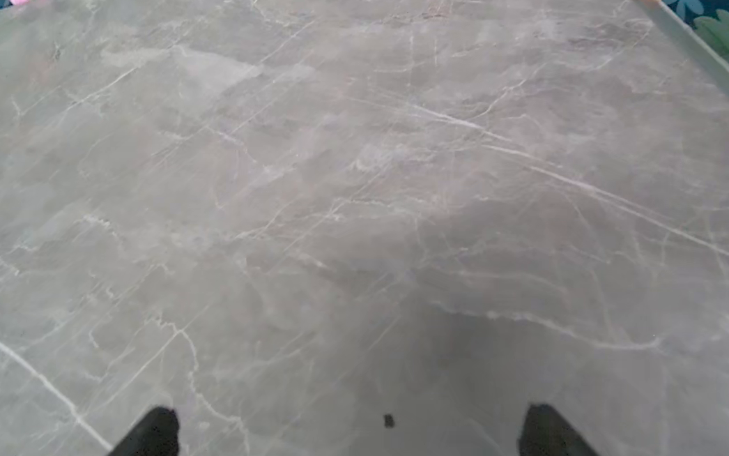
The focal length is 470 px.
Between the spot at (641,96) and the spot at (333,10), the lens is nearest to the spot at (641,96).
As for the spot at (542,171) and the spot at (545,52), the farther away is the spot at (545,52).
Of the spot at (446,150) and the spot at (70,120), the more distant from the viewpoint is the spot at (70,120).
In the real scene, the spot at (542,171) and the spot at (641,96) are separated by 2.8 inches, point to point.
